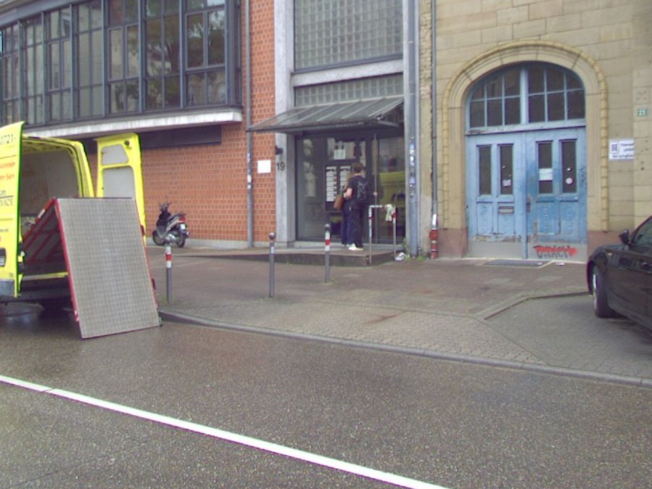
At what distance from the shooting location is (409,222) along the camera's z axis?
1787 cm

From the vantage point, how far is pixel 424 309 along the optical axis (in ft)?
32.1

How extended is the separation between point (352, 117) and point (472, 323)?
676 cm

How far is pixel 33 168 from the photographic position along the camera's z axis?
10.6 m

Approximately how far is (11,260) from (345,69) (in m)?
9.95

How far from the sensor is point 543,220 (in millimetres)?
14109

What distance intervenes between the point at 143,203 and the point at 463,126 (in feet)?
24.2

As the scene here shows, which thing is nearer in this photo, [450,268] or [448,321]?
[448,321]

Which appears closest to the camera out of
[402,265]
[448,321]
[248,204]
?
[448,321]

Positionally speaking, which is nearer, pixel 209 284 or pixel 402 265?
pixel 209 284

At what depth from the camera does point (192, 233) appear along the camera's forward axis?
18.7 m

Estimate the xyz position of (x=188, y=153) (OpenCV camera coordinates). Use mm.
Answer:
(-3634, -2319, 18640)

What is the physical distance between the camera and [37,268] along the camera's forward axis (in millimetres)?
9372

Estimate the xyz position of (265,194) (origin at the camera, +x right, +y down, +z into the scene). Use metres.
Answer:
(-1.48, -1.16, 17.28)

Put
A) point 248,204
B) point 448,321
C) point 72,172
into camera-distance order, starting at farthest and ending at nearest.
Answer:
point 248,204 → point 72,172 → point 448,321

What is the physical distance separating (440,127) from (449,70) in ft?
3.61

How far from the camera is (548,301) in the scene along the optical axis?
33.8 ft

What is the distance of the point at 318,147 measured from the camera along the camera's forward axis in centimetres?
1815

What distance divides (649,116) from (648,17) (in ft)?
5.13

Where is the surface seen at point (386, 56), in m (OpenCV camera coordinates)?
(1.28, -3.95, 15.65)

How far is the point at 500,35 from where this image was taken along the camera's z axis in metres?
13.9

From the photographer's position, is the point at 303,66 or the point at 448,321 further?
the point at 303,66

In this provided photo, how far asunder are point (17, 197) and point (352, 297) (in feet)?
16.4
